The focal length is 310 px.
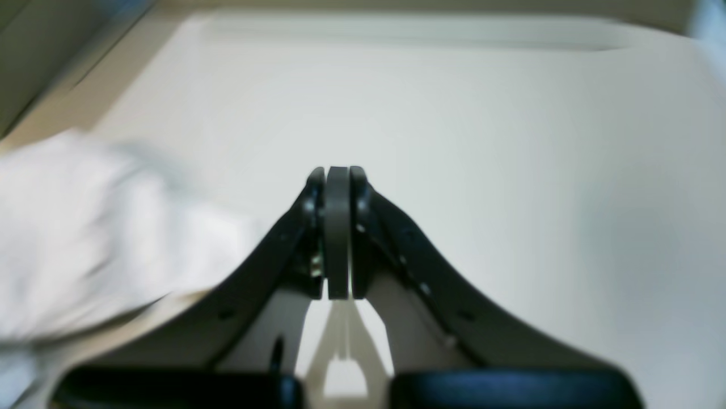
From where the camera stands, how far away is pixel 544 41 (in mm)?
355

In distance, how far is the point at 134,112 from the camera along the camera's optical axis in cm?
36.2

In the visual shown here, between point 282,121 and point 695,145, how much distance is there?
40.2cm

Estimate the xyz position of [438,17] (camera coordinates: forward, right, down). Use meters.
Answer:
(0.385, 0.097, -0.232)

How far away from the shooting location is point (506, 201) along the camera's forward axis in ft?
0.894

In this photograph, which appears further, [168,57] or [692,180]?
[168,57]

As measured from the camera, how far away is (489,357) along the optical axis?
4.7cm

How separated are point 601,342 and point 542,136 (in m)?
0.184

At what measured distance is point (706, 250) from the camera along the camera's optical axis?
0.786 ft

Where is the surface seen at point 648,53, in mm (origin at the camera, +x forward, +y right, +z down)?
(339, 319, -168)

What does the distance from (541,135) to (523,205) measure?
0.271 ft

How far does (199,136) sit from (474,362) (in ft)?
1.188

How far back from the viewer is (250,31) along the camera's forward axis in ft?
1.354

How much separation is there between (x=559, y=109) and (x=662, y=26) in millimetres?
171

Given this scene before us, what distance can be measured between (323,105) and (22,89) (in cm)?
38.2

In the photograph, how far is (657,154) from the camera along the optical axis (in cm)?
28.3

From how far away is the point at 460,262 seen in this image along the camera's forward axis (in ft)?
0.822

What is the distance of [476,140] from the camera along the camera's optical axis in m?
0.305

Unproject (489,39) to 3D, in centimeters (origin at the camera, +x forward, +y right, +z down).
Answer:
(36.4, 15.1, -19.4)

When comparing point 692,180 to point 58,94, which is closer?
point 692,180

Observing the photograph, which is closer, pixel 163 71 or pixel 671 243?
pixel 671 243
